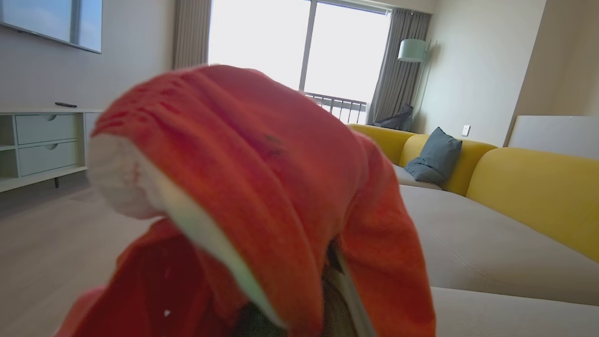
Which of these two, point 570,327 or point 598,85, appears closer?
point 570,327

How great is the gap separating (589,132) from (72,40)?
2898 millimetres

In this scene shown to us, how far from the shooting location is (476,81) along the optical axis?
2.266m

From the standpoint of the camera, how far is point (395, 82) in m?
3.501

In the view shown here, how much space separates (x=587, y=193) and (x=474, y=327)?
916mm

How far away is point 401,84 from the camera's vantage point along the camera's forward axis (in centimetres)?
350.0

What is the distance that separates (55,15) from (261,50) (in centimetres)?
222.6

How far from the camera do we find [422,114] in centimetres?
307.8

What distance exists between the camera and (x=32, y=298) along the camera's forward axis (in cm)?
85.2

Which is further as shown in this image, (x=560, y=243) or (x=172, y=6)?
(x=172, y=6)

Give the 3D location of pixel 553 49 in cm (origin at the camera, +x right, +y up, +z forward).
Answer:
(154.9, 72.6, 176.0)

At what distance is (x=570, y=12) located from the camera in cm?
173.5

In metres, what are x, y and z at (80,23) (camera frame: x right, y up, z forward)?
(-1.455, 0.967, 1.956)

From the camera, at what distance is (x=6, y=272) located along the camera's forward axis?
0.944 m

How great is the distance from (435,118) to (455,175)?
1.279 metres

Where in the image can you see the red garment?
(254, 164)

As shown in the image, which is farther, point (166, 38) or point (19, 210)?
point (166, 38)

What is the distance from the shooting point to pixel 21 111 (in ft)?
4.079
